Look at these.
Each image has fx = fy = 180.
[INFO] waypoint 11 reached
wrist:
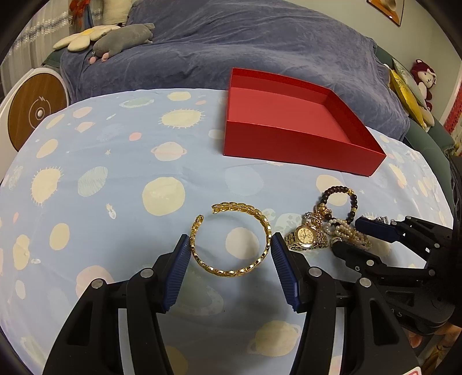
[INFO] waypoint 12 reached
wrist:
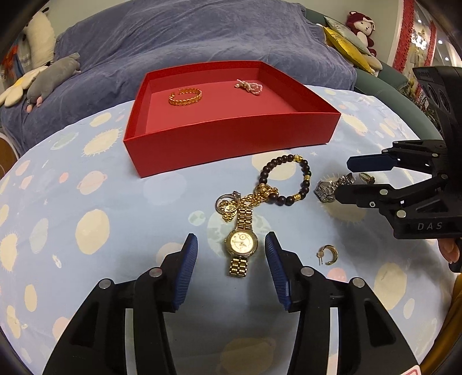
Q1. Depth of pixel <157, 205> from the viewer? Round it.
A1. 0.15 m

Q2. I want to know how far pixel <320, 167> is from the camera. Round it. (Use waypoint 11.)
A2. 0.22 m

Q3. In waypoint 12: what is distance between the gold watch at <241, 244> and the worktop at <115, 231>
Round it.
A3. 0.11 m

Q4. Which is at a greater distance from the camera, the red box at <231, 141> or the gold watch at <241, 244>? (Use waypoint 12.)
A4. the red box

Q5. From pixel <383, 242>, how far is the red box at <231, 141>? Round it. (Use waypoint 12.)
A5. 0.19 m

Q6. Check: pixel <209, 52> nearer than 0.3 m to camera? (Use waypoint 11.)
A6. no

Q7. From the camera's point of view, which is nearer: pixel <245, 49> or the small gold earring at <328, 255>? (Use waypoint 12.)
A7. the small gold earring at <328, 255>

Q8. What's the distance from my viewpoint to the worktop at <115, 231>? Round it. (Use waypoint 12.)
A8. 0.13 m

